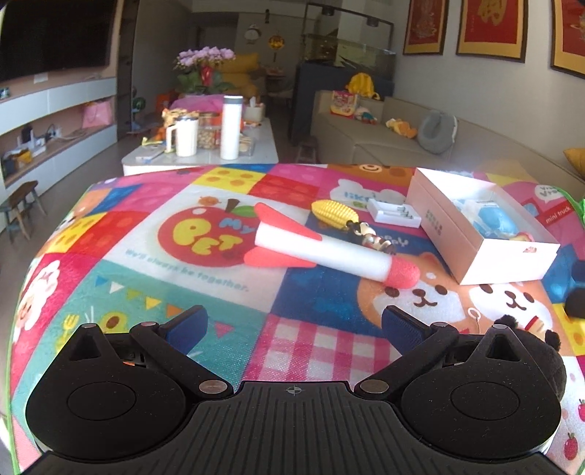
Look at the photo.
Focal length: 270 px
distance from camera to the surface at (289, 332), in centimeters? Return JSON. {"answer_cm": 20.2}
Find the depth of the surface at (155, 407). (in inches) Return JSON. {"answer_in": 1.8}
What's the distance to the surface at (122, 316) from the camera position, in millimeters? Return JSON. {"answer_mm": 185}
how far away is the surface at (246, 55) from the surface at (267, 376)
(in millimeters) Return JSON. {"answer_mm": 3043}
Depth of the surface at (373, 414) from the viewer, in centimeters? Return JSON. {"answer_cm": 4.8}
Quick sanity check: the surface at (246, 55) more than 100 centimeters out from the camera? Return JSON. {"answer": true}
